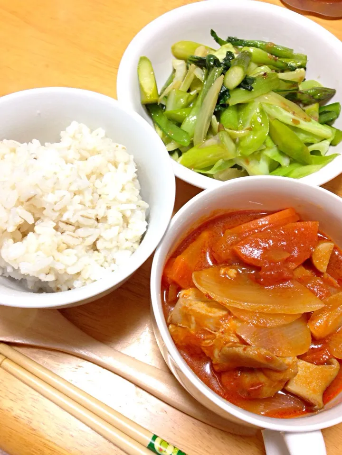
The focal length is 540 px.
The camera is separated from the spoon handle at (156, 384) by 29 cm.
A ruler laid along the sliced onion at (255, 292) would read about 6 cm.
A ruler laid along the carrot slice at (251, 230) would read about 5 cm.
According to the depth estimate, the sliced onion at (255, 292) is 26 cm from the camera.
